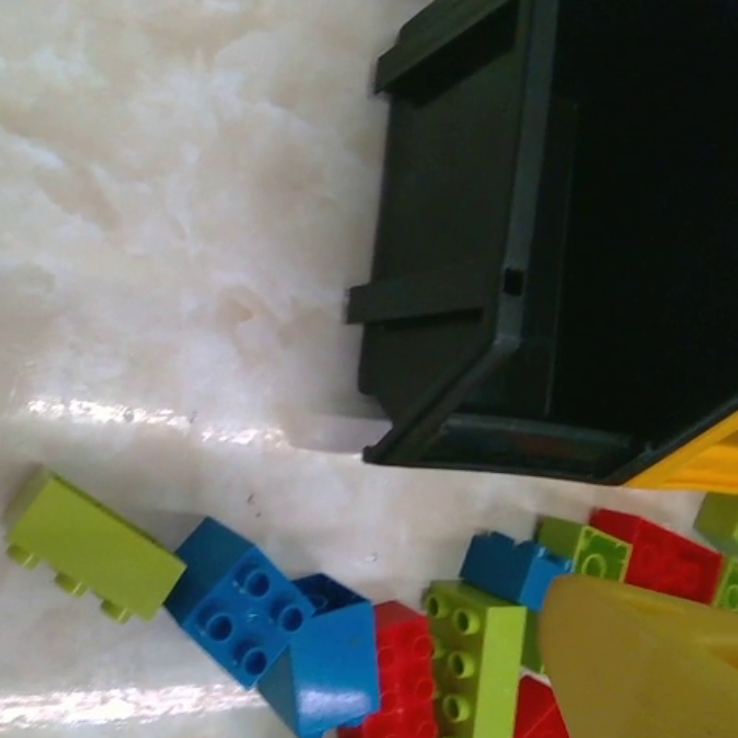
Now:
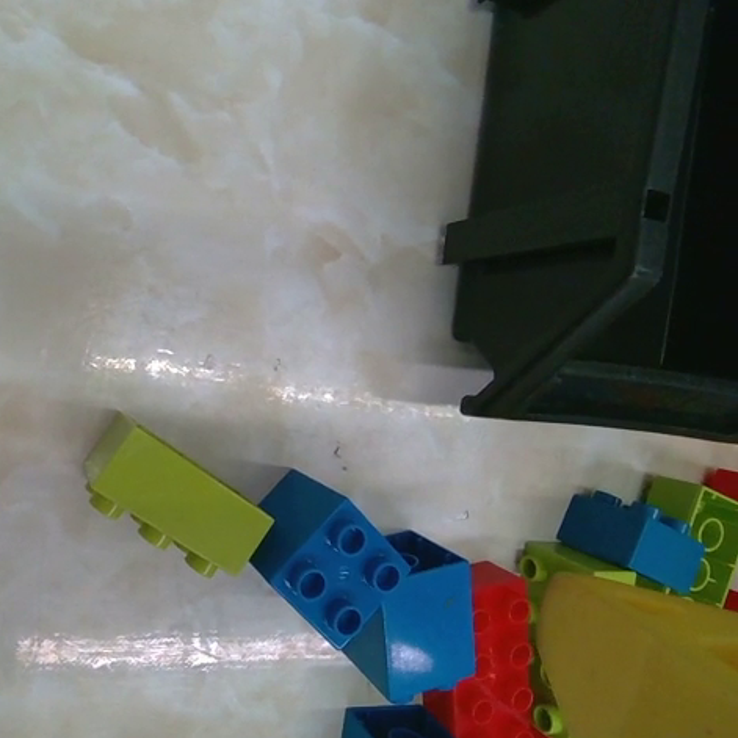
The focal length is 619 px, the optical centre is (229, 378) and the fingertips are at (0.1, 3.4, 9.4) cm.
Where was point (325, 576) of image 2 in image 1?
[233, 619]
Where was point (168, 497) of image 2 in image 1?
[84, 546]
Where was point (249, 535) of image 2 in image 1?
[162, 581]
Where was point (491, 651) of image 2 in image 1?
[397, 686]
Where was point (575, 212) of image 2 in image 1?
[452, 283]
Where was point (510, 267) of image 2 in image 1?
[404, 328]
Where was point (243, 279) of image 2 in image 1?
[161, 337]
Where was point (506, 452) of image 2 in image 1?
[411, 497]
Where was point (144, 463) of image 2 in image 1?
[61, 513]
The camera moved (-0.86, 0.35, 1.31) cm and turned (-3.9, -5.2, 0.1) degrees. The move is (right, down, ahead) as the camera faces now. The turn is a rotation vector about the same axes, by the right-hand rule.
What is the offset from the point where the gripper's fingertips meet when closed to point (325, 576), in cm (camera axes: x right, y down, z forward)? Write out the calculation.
Same point in image 1: (233, 619)
Lens distortion: small
Corrected for the turn = (233, 619) rotated by (3.9, 5.2, -0.1) degrees = (289, 573)
Disparity in x = 289 - 325 = -36 px
Pixels from centre = 289 - 229 = 60 px
Depth = (focal length · move right - pixels from centre · move ahead) / disparity = (619 · (-0.86) - 60 · 1.31) / (-36) = (-532.34 - 78.6) / (-36) = -610.94 / (-36) = 17.0 cm
Right of the camera = (x - centre x) · depth / focal length = (325 - 229) · 17.0 / 619 = 2.6 cm
Down from the camera = (y - centre y) · depth / focal length = (576 - 378) · 17.0 / 619 = 5.4 cm
Offset = (right, down, depth) - fingertips = (2.6, 5.4, 17.0) - (0.1, 3.4, 9.4) = (2.5, 2.0, 7.6) cm
Between the fingers? no
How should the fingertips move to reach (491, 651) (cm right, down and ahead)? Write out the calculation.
Same point in image 1: (397, 686)
Lens distortion: small
Corrected for the turn = (397, 686) rotated by (3.9, 5.2, -0.1) degrees = (453, 643)
Disparity in x = 453 - 491 = -38 px
Pixels from centre = 453 - 229 = 224 px
Depth = (focal length · move right - pixels from centre · move ahead) / disparity = (619 · (-0.86) - 224 · 1.31) / (-38) = (-532.34 - 293.44) / (-38) = -825.78 / (-38) = 21.7 cm
Right of the camera ≈ 9.3 cm
Down from the camera ≈ 9.7 cm
Offset = (right, down, depth) - fingertips = (9.3, 9.7, 21.7) - (0.1, 3.4, 9.4) = (9.2, 6.3, 12.3) cm
Between the fingers? no
